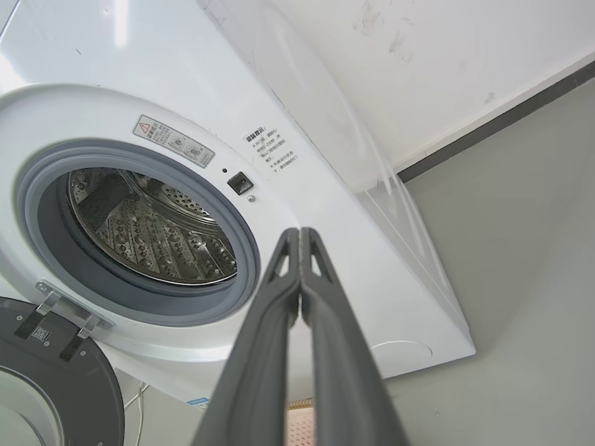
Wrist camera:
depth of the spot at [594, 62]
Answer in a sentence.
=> In camera coordinates, the spot at [594, 62] has a depth of 0.714 m.
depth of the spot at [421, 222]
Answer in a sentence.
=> In camera coordinates, the spot at [421, 222] has a depth of 0.766 m.
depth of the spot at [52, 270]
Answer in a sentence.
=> In camera coordinates, the spot at [52, 270] has a depth of 0.468 m.
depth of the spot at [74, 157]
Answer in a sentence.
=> In camera coordinates, the spot at [74, 157] has a depth of 0.338 m.
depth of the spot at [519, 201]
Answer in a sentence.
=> In camera coordinates, the spot at [519, 201] has a depth of 0.665 m.
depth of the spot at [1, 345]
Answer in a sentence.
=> In camera coordinates, the spot at [1, 345] has a depth of 0.432 m.
